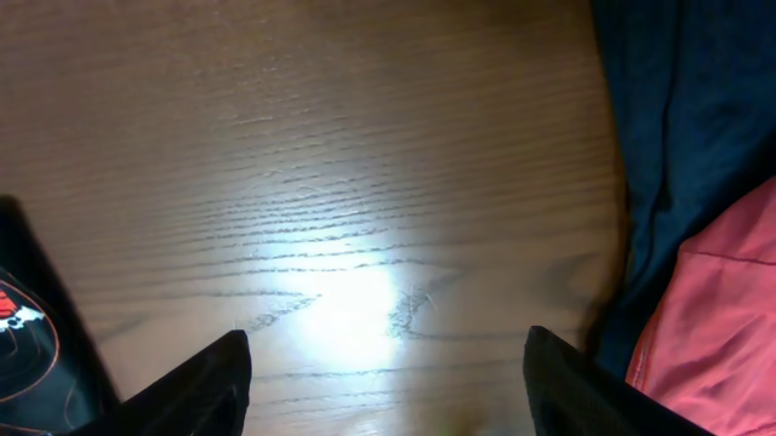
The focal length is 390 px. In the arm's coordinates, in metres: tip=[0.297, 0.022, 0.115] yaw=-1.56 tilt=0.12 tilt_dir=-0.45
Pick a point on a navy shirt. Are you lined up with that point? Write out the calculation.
Navy shirt: pixel (691, 121)
Where the gripper would land: (373, 205)
Offset right in the image ≈ 0.145 m
Offset up in the image ≈ 0.048 m
Image right, in the arm's axes = (cos(yaw), sin(yaw)) = (cos(-1.56), sin(-1.56)) = (0.011, -1.000)
Image up, in the arm's axes = (-sin(yaw), cos(yaw)) = (1.000, 0.011)
Move = offset right × image right + offset up × image up = 0.145 × (0.011, -1.000) + 0.048 × (1.000, 0.011) = (0.050, -0.144) m
Goal = tip + move = (0.297, 0.022) + (0.050, -0.144) = (0.347, -0.122) m
Length of the move = √(0.050² + (-0.144)²) = 0.152 m
Lined up (within 0.02 m)? 0.152 ≥ 0.02, so no
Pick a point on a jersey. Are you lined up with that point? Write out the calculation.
Jersey: pixel (24, 351)
Where the gripper would land: (373, 205)
Offset right in the image ≈ -0.204 m
Offset up in the image ≈ -0.085 m
Image right, in the arm's axes = (cos(yaw), sin(yaw)) = (cos(-1.56), sin(-1.56)) = (0.011, -1.000)
Image up, in the arm's axes = (-sin(yaw), cos(yaw)) = (1.000, 0.011)
Move = offset right × image right + offset up × image up = -0.204 × (0.011, -1.000) + (-0.085) × (1.000, 0.011) = (-0.087, 0.203) m
Goal = tip + move = (0.297, 0.022) + (-0.087, 0.203) = (0.210, 0.225) m
Length of the move = √((-0.087)² + 0.203²) = 0.221 m
Lined up (within 0.02 m)? 0.221 ≥ 0.02, so no
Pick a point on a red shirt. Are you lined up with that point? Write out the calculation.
Red shirt: pixel (715, 316)
Where the gripper would land: (373, 205)
Offset right in the image ≈ 0.162 m
Offset up in the image ≈ -0.040 m
Image right, in the arm's axes = (cos(yaw), sin(yaw)) = (cos(-1.56), sin(-1.56)) = (0.011, -1.000)
Image up, in the arm's axes = (-sin(yaw), cos(yaw)) = (1.000, 0.011)
Move = offset right × image right + offset up × image up = 0.162 × (0.011, -1.000) + (-0.040) × (1.000, 0.011) = (-0.038, -0.162) m
Goal = tip + move = (0.297, 0.022) + (-0.038, -0.162) = (0.259, -0.140) m
Length of the move = √((-0.038)² + (-0.162)²) = 0.166 m
Lined up (within 0.02 m)? 0.166 ≥ 0.02, so no
